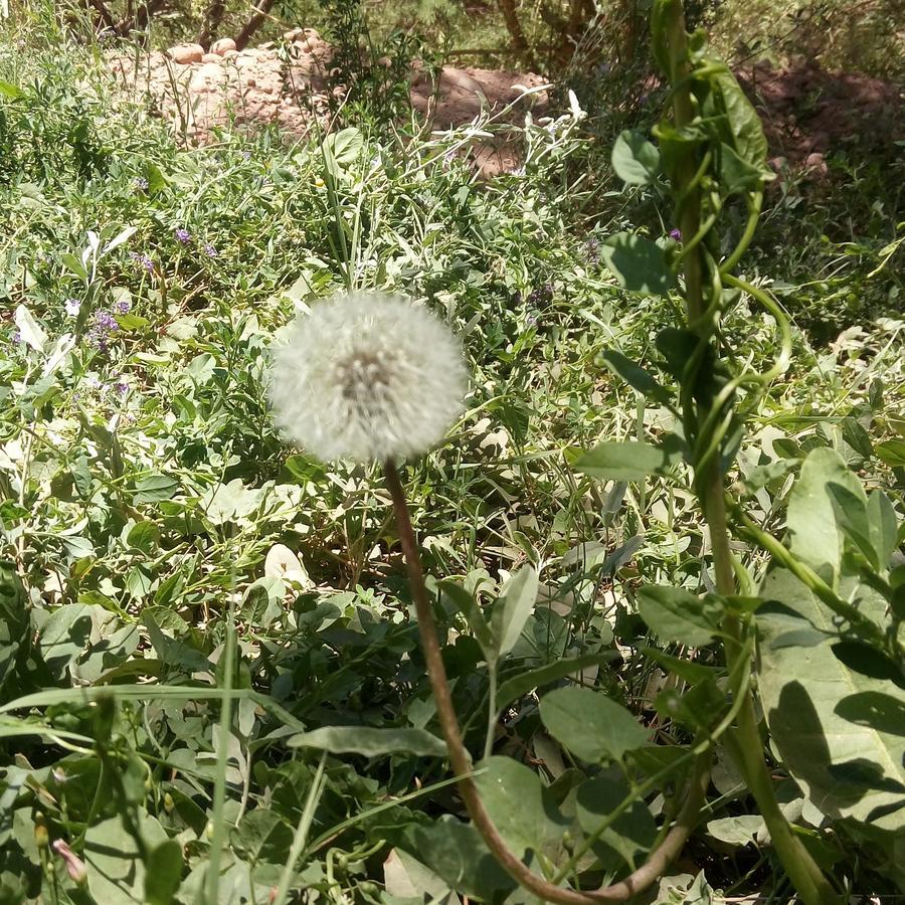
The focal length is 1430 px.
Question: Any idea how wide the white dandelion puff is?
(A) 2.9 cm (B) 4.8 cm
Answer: B

